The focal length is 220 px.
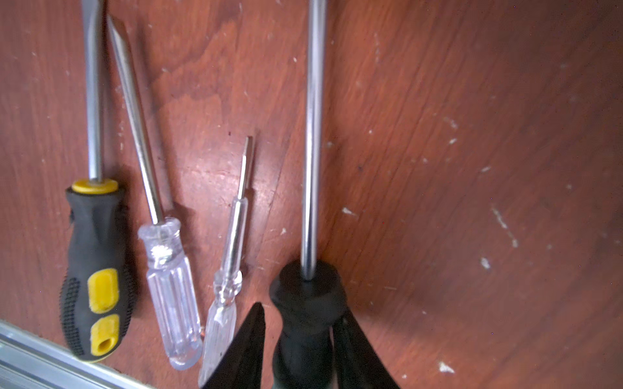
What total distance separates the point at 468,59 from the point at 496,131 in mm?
24

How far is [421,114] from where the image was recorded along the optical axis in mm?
73

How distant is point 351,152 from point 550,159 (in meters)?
0.065

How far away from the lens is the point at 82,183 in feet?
0.296

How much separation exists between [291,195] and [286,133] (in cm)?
2.2

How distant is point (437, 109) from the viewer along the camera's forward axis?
7.2 centimetres

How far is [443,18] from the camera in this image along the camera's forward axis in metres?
0.064

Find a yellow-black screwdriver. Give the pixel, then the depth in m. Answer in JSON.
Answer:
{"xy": [96, 269], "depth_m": 0.095}

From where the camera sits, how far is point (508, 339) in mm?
95

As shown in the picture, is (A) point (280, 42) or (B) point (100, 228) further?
(B) point (100, 228)

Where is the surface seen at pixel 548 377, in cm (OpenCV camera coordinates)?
(11.0, 7.8, 9.8)

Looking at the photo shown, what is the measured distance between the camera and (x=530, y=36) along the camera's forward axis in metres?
0.063

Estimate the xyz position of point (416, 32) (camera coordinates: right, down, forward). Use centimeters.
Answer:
(3.5, -4.5, 6.6)

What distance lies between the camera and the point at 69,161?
0.096 metres

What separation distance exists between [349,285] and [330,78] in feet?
0.257

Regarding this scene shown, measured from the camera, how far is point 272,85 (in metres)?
0.076

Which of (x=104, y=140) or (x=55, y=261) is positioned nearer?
(x=104, y=140)
